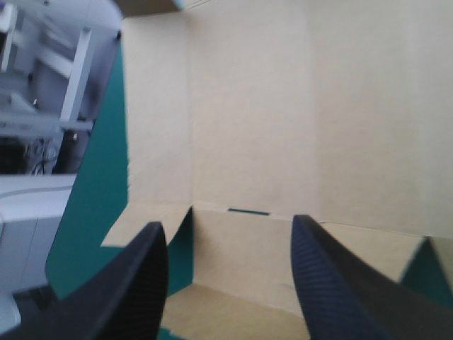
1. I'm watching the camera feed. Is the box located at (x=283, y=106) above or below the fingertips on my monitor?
Above.
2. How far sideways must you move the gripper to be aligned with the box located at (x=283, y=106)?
6.7 centimeters to the right.
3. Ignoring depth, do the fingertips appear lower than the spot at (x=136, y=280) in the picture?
No.
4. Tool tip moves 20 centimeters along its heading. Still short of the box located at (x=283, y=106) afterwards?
Yes
